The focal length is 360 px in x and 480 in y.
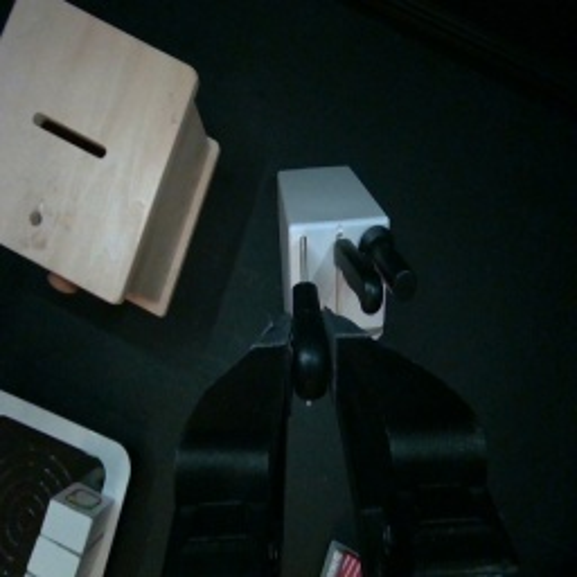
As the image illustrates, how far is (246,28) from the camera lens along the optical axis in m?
0.42

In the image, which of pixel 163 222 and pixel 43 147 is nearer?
pixel 43 147

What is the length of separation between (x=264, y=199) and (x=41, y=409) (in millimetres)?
267

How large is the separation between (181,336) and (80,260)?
0.13m

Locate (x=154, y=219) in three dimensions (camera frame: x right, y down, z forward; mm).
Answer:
(-118, -43, 306)

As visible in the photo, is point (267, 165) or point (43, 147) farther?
point (267, 165)

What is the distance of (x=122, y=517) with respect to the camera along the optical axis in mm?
351

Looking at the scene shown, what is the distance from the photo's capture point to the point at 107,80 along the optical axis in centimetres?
28.0

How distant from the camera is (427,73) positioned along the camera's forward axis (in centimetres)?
41.6

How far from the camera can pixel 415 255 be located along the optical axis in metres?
0.39

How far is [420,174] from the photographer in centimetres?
40.1

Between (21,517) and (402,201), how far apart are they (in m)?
0.44

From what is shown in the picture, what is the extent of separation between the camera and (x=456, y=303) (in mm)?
385

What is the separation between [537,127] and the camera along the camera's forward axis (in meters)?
0.41

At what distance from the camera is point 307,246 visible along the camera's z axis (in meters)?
0.25

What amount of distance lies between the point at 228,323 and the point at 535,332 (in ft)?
1.09

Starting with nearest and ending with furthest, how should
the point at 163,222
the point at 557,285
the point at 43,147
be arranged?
the point at 43,147 < the point at 163,222 < the point at 557,285

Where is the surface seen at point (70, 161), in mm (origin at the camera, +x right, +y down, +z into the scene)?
(-170, -73, 272)

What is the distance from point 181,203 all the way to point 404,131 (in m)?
0.26

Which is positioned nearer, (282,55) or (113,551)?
(113,551)

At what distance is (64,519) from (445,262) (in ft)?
1.32

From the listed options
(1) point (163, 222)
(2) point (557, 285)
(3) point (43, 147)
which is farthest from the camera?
(2) point (557, 285)

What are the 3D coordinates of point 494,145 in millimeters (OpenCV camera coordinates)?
(237, -123, 407)
